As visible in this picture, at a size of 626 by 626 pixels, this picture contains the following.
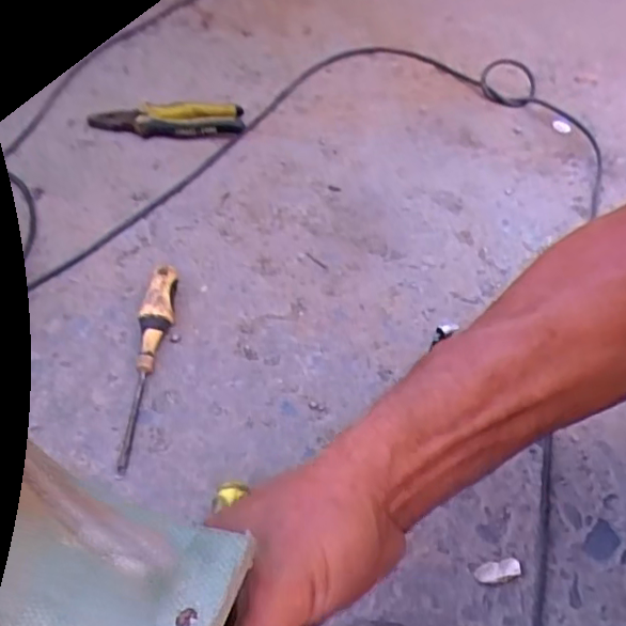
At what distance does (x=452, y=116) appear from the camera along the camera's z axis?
2.858 ft

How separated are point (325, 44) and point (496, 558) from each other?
841mm

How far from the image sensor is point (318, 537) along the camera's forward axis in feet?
0.829

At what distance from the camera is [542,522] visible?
0.523 meters

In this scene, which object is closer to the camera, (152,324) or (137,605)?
(137,605)

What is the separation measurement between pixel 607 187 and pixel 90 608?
80.4 cm

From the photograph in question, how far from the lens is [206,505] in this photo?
51.7 cm

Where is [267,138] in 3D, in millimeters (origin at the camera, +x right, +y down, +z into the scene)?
(-61, -233, 838)

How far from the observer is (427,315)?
655 mm

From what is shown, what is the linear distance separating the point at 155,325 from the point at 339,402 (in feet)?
0.621

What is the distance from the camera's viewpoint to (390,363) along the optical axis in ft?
2.010

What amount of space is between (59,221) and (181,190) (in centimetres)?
14.3

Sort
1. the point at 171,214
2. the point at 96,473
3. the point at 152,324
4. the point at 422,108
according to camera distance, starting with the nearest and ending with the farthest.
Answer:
the point at 96,473 < the point at 152,324 < the point at 171,214 < the point at 422,108

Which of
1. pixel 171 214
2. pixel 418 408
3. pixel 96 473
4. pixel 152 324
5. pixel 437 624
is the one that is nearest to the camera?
pixel 418 408

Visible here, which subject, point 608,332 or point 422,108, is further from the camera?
point 422,108

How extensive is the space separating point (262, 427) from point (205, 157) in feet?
1.301

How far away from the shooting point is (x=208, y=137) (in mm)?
816

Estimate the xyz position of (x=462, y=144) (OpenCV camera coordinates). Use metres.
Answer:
(0.201, -0.227, 0.848)

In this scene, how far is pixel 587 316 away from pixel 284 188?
515 mm

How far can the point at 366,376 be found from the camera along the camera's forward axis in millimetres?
604

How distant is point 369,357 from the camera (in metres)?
0.615

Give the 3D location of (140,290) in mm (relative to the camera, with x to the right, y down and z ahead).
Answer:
(-180, -24, 655)

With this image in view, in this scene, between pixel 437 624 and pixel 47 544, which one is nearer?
pixel 47 544
